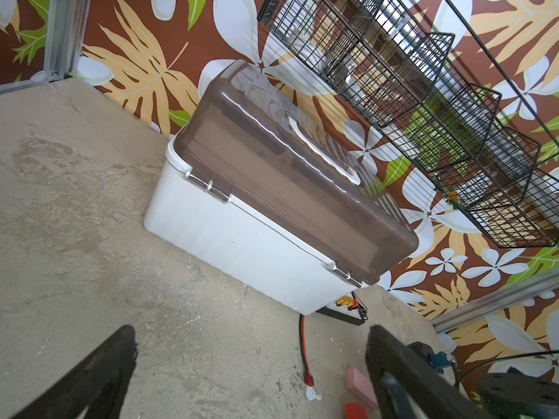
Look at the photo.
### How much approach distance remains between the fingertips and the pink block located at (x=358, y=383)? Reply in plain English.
For the fingertips to be even with the pink block located at (x=358, y=383), the arm must advance 154 millimeters.

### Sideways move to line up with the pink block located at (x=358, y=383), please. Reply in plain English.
The arm's lateral step to align the jaws with the pink block located at (x=358, y=383) is 175 millimeters to the right.

